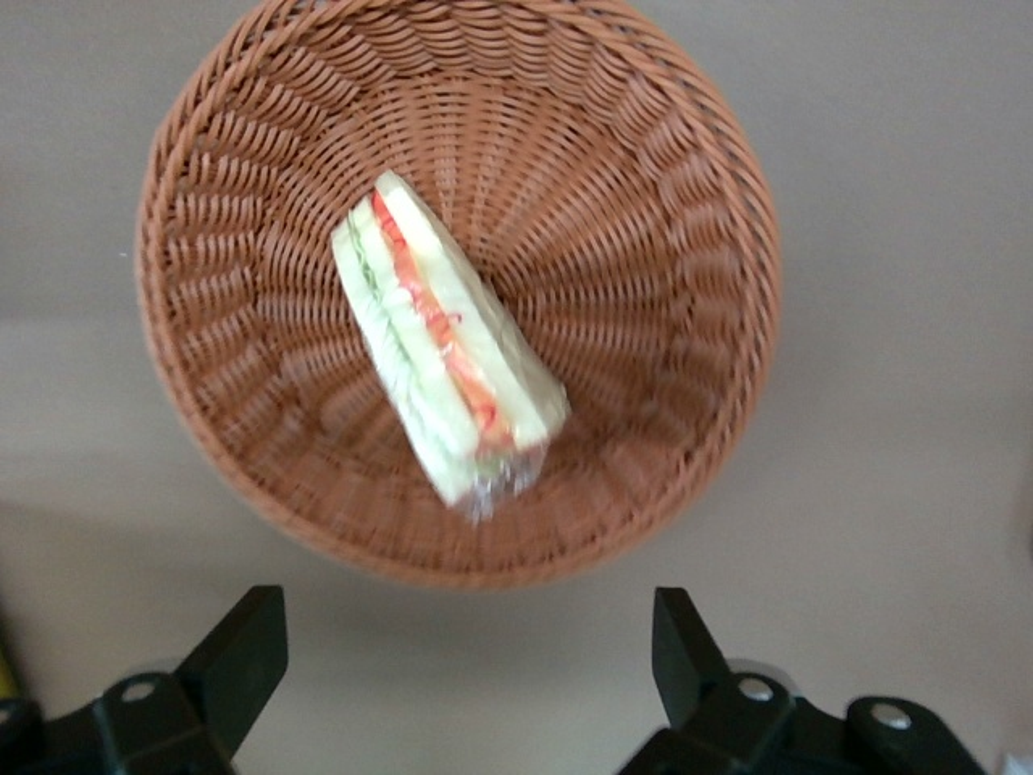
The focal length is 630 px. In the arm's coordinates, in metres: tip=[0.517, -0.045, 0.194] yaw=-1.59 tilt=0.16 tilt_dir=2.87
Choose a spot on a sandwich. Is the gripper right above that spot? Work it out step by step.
Sandwich: at (444, 365)
Spot straight below the gripper: (494, 474)
Offset right in the picture ~ -0.021 m
Offset up in the picture ~ 0.037 m
Picture right, in the arm's axes = (cos(yaw), sin(yaw)) = (cos(-1.59), sin(-1.59)) = (-0.019, -1.000)
Picture up, in the arm's axes = (-sin(yaw), cos(yaw)) = (1.000, -0.019)
Move = offset right * picture right + offset up * picture up = -0.021 * (-0.019, -1.000) + 0.037 * (1.000, -0.019) = (0.037, 0.020) m
New position = tip + move = (0.517, -0.045) + (0.037, 0.020) = (0.554, -0.025) m
Length of the move = sqrt(0.037**2 + 0.020**2) = 0.042 m
Lined up (within 0.02 m)? 0.042 >= 0.02, so no
